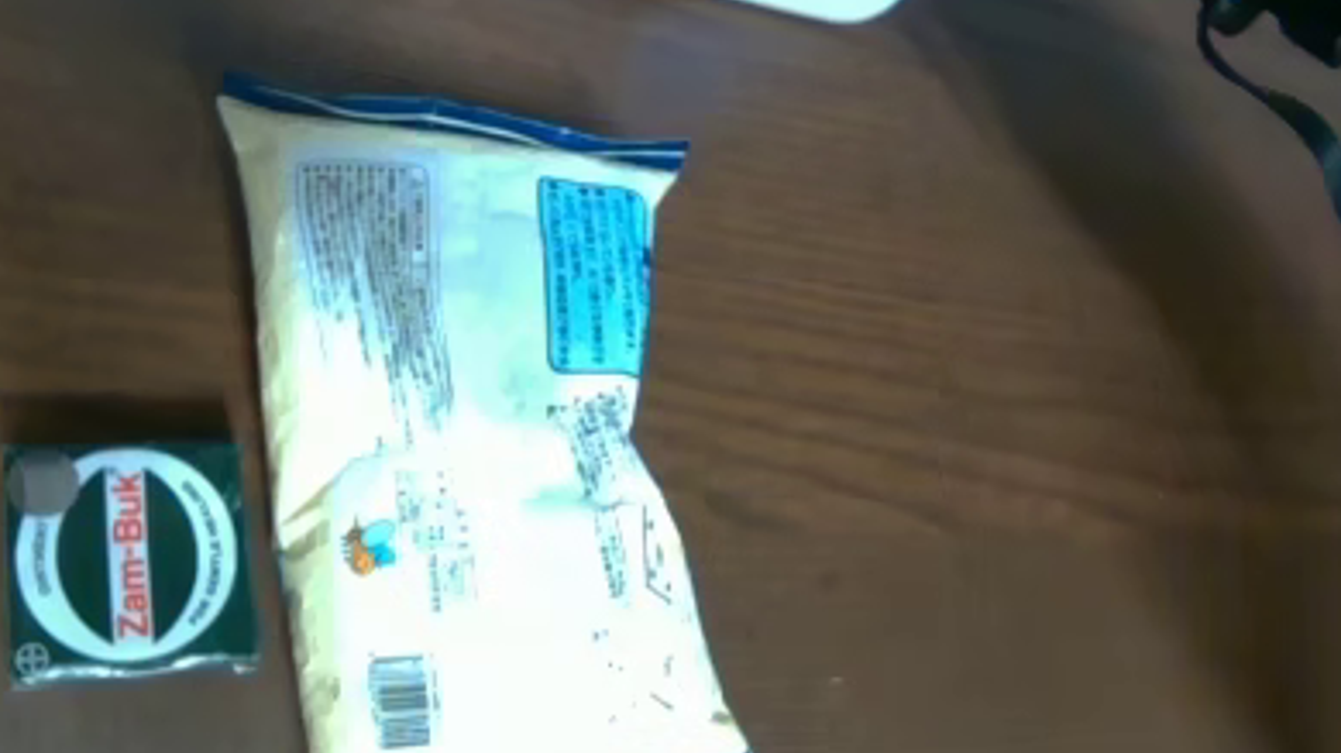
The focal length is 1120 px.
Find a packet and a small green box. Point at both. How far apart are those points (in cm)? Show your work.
Packet: pixel (503, 658), depth ≈ 30.3 cm
Small green box: pixel (128, 510), depth ≈ 29.5 cm
Offset in the image plane ≈ 10.7 cm
Depth offset = 30.3 - 29.5 = 0.8 cm
Total distance = sqrt(offset in the image plane^2 + depth offset^2) = sqrt(10.7^2 + 0.8^2) = 10.7 cm
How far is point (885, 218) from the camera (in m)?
0.431
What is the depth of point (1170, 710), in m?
0.441
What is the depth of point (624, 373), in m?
0.302
